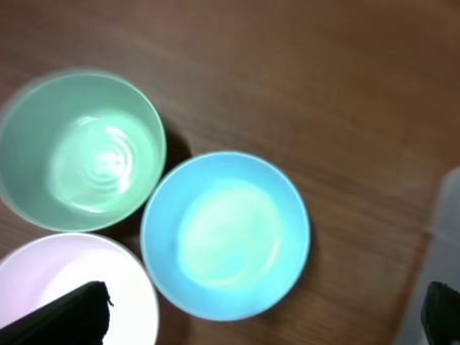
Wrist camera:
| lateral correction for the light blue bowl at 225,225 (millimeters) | 36 to the left |
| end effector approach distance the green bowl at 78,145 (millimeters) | 194 |
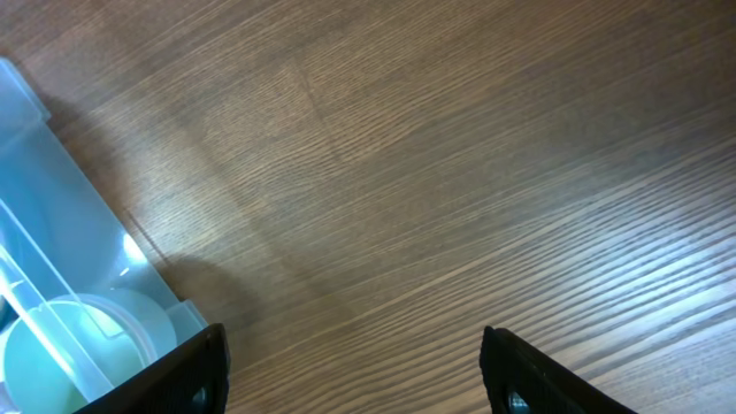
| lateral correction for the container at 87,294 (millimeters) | 210 to the left |
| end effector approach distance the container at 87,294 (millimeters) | 153 |
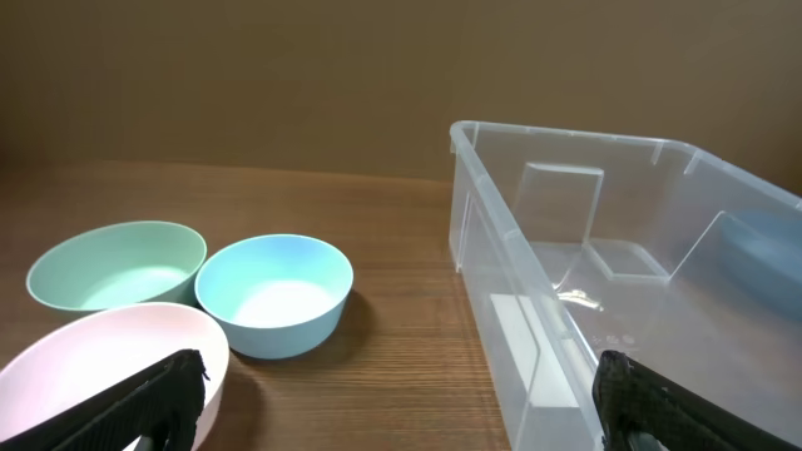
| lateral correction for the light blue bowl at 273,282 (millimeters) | 118 to the left |
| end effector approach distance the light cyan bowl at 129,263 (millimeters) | 246 |
